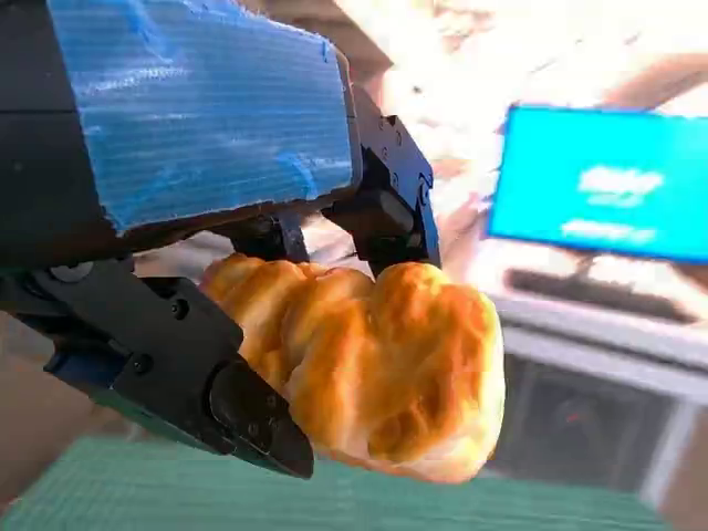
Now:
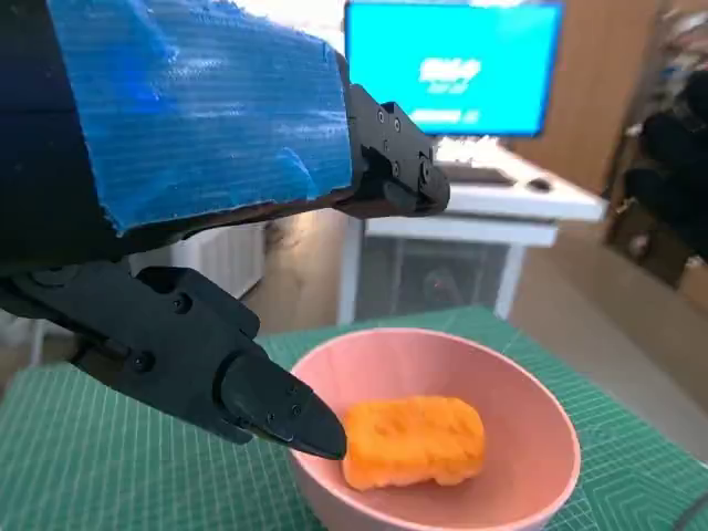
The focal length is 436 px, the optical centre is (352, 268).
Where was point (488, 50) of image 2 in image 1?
[669, 163]
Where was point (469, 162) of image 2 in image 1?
[630, 285]
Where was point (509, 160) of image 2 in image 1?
[687, 290]
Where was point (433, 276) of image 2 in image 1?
[567, 406]
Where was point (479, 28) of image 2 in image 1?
[662, 139]
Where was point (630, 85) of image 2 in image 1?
out of view
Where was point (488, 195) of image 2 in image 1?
[654, 330]
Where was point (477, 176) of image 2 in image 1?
[641, 305]
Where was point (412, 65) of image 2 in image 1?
[572, 173]
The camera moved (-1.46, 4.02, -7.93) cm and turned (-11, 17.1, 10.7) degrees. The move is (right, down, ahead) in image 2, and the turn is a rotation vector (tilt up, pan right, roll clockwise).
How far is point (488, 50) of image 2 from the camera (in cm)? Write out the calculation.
In image 1: (669, 163)
Lens distortion: small
With the camera's turn undone = (669, 163) rotated by (11, -17.1, -10.7) degrees = (488, 49)
Shift in y = 49 - 50 = -1 px, too small to triangulate
Estimated depth ≈ 118.8 cm
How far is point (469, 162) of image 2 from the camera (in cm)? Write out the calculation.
In image 1: (630, 285)
Lens distortion: small
With the camera's turn undone = (630, 285) rotated by (11, -17.1, -10.7) degrees = (467, 168)
Shift in y = 168 - 162 = 6 px, too small to triangulate
Estimated depth ≈ 149.5 cm
